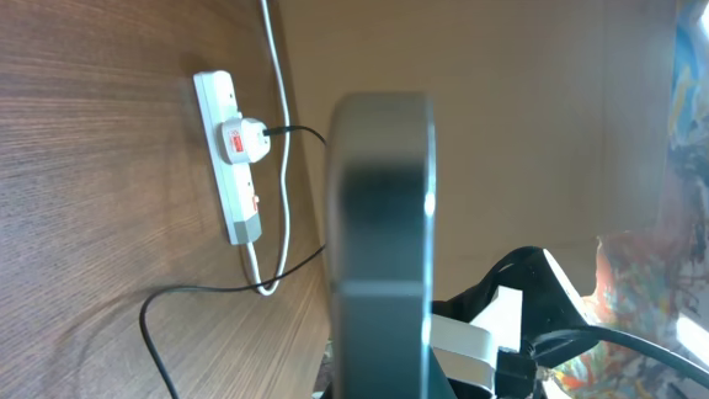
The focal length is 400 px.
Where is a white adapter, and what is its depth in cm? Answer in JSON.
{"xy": [214, 89], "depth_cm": 43.7}
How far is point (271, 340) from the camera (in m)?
0.58
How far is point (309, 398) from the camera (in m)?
0.72
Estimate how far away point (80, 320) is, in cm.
26.1
